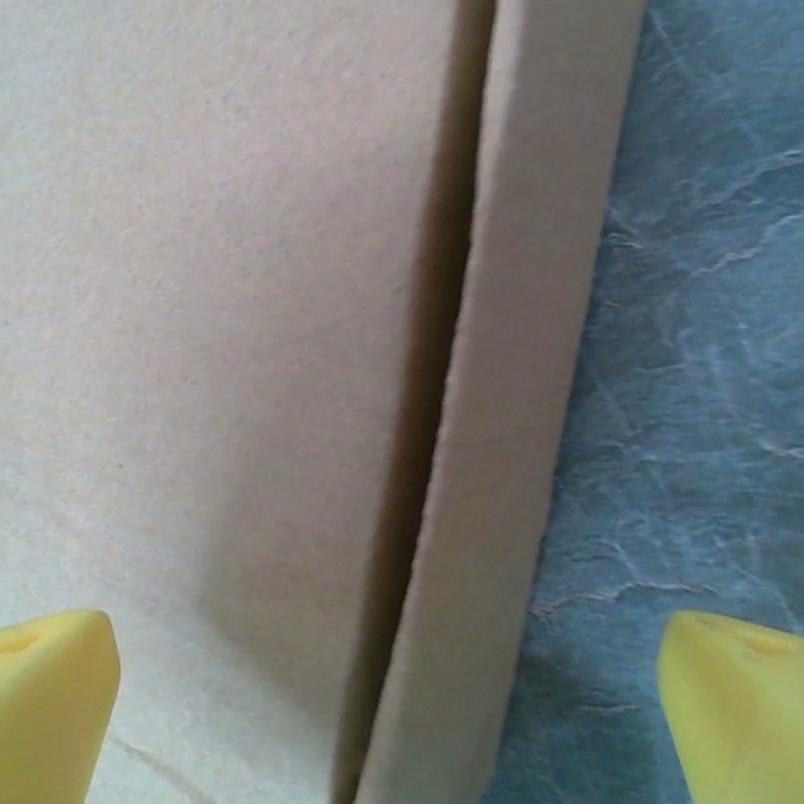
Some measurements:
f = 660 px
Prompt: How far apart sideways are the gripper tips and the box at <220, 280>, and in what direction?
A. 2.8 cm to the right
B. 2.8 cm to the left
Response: B

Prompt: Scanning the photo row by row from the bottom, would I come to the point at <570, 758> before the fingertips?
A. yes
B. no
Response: A

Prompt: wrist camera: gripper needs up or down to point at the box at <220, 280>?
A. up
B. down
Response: A

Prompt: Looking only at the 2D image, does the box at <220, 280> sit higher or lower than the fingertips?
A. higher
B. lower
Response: A

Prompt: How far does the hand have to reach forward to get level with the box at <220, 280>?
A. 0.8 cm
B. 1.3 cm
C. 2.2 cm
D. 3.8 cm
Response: D

